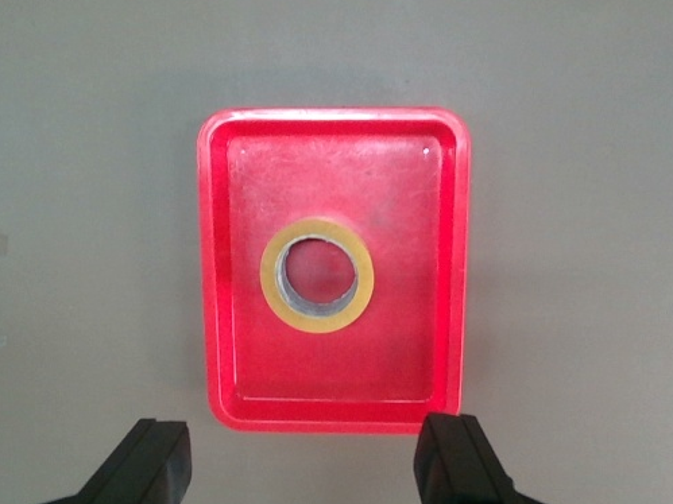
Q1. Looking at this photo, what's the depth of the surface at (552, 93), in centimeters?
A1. 51.7 centimeters

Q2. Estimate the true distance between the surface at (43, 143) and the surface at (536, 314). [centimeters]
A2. 55.1 centimeters

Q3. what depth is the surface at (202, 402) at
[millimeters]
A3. 584 millimeters

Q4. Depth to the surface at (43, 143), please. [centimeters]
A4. 55.1 centimeters

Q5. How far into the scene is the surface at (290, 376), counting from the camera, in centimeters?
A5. 57.1 centimeters

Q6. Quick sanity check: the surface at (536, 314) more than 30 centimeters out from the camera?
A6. yes

